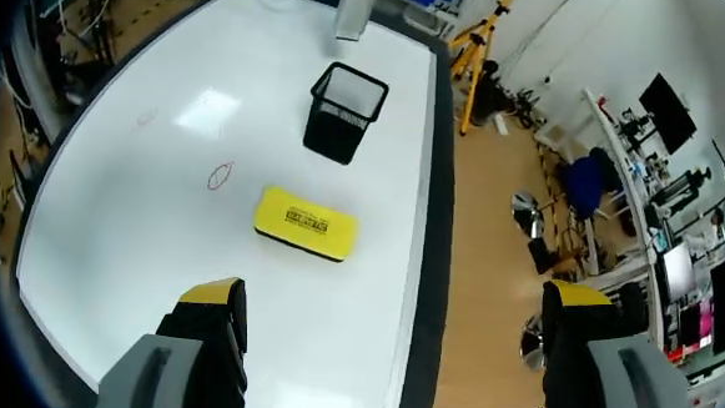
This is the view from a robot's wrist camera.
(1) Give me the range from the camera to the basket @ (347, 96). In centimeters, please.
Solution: 33.6 centimeters
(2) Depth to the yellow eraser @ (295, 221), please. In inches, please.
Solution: 10.2 inches
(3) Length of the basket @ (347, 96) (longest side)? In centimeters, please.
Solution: 11.5 centimeters
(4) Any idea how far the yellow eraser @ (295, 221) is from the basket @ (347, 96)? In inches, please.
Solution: 6.9 inches
